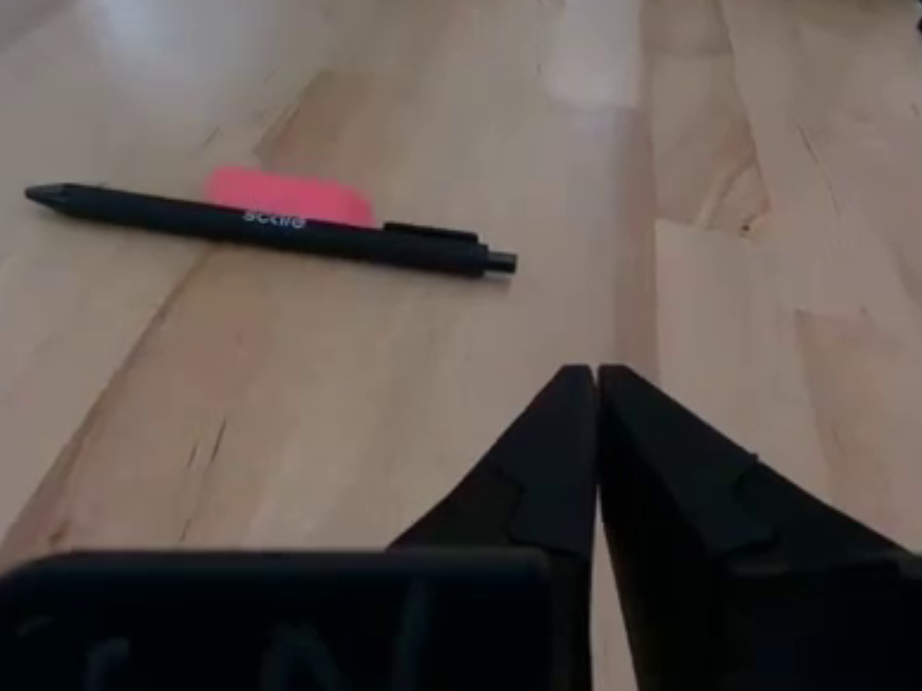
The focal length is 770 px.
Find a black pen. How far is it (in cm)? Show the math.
Location: (414, 245)
Edge pixels: (26, 191), (513, 260)
Apparent size = √((513 - 26)² + (260 - 191)²) = 492 px
Actual size ≈ 14.5 cm
Distance = focal length × actual size / apparent size = 770 × 14.5 / 492 = 22.7 cm
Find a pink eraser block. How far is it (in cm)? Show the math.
Location: (238, 186)
Edge pixels: (208, 183), (370, 207)
Apparent size = √((370 - 208)² + (207 - 183)²) = 164 px
Actual size ≈ 5.1 cm
Distance = focal length × actual size / apparent size = 770 × 5.1 / 164 = 23.9 cm
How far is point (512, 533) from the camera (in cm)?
6.1
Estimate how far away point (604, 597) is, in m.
0.172
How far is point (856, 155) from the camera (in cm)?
34.4
